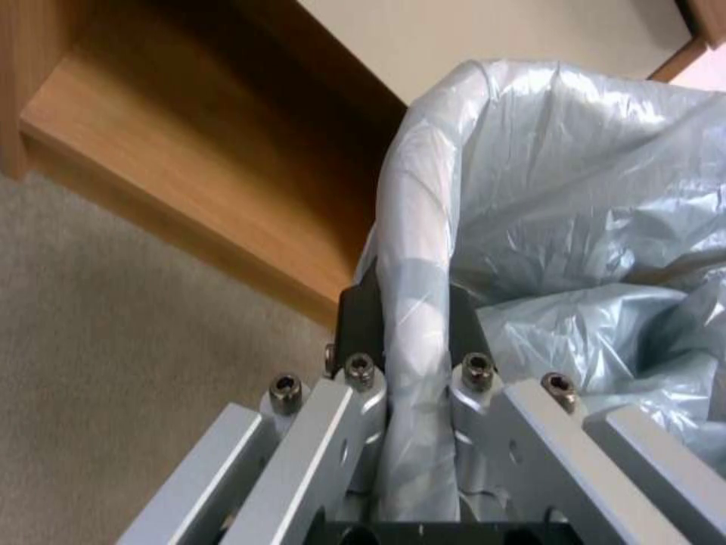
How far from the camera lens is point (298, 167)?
1.594ft

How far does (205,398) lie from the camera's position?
0.378 meters

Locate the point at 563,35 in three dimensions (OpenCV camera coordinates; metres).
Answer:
(0.125, -0.111, 0.229)

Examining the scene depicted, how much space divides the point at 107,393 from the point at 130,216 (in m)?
0.137

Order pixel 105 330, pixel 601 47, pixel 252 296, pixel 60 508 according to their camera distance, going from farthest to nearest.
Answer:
pixel 252 296
pixel 105 330
pixel 60 508
pixel 601 47

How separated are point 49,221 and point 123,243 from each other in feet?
0.200

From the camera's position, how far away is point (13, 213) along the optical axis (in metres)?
0.330

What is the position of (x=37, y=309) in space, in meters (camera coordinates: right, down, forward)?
(-0.282, 0.025, 0.314)

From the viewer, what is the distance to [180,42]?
43.4 cm

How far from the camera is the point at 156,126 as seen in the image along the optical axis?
37.5cm

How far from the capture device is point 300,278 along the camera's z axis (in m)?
0.422

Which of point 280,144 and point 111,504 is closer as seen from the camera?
point 111,504

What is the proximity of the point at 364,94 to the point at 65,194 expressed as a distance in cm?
40.8

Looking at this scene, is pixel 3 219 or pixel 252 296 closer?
pixel 3 219

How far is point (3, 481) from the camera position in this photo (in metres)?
0.267

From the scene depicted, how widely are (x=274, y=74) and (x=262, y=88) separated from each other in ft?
0.120

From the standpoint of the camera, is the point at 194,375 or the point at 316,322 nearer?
the point at 194,375

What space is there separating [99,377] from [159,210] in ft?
0.412

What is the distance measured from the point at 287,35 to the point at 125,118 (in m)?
0.260

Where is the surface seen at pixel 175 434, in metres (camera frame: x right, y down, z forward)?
(-0.180, 0.117, 0.350)

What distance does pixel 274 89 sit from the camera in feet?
1.673

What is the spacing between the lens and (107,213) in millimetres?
377

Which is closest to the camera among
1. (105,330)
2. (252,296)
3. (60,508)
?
(60,508)
